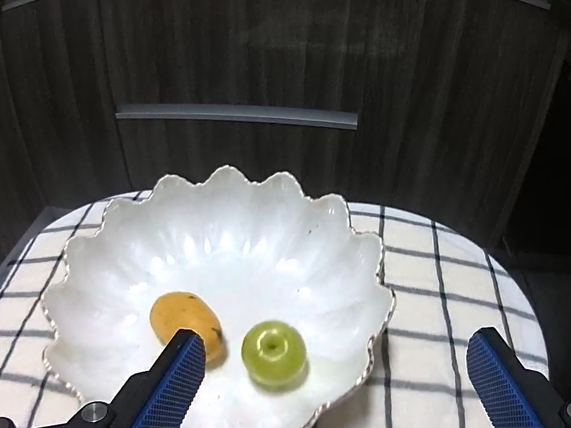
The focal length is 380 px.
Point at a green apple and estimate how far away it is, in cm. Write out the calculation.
Pixel: (272, 350)
Endpoints: (241, 354), (306, 354)
Size in the image = 306 - 241 = 65 px
Real size: about 4.7 cm
Depth = focal length * real size / size in the image = 380 * 4.7 / 65 = 27.5 cm
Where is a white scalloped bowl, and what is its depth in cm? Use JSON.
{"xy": [262, 252], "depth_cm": 38.1}
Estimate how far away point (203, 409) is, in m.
0.253
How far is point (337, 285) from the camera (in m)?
0.333
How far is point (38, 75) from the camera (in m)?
0.710
